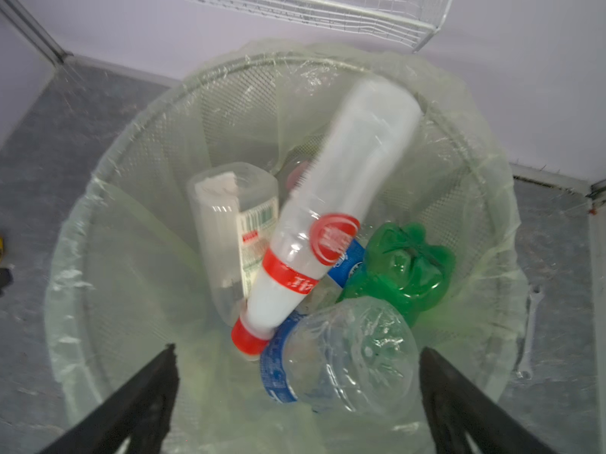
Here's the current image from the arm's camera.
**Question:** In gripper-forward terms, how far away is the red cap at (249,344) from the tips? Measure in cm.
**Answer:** 7.2 cm.

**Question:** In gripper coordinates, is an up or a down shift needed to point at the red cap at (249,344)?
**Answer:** Down.

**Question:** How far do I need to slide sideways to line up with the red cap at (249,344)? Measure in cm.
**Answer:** 3.5 cm left.

